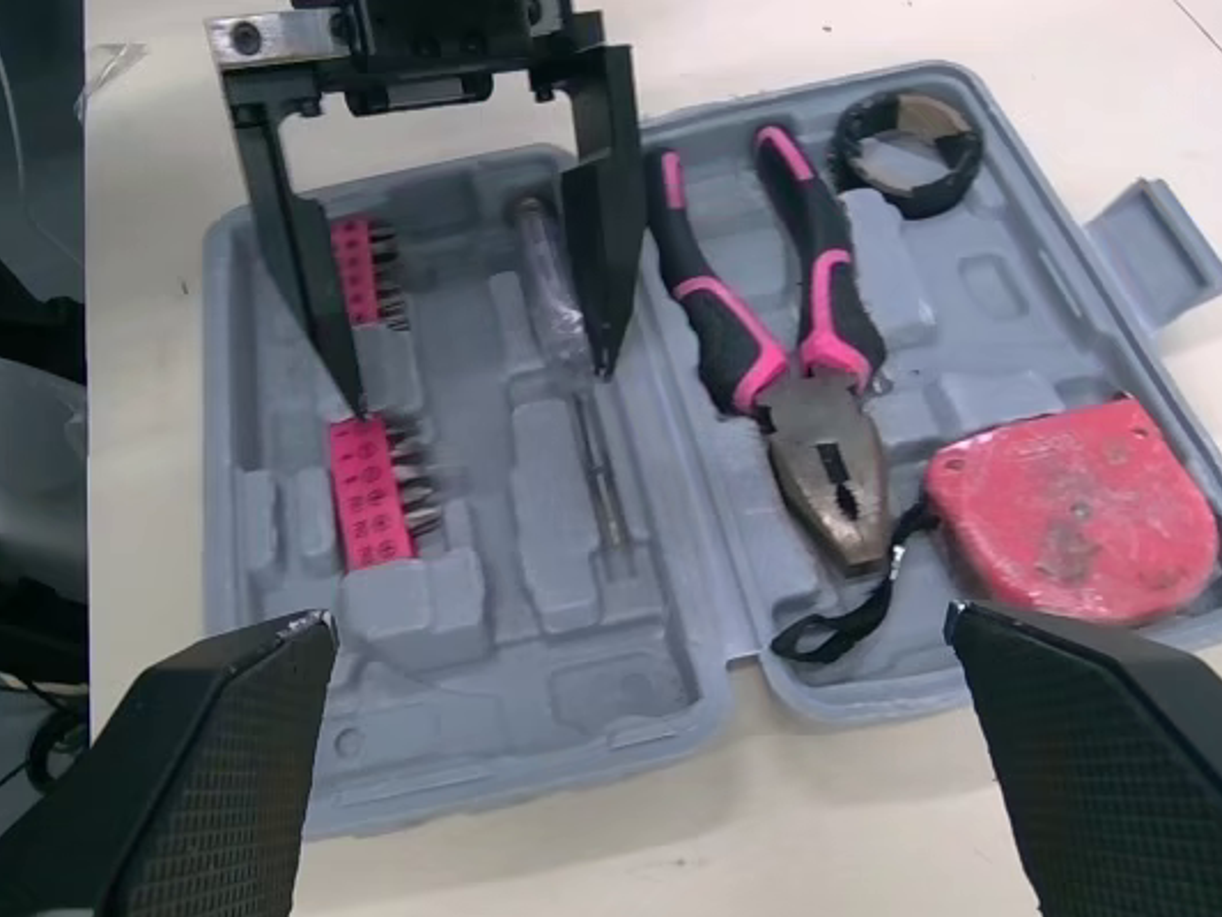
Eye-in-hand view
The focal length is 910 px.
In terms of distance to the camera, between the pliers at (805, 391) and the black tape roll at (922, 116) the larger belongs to the black tape roll.
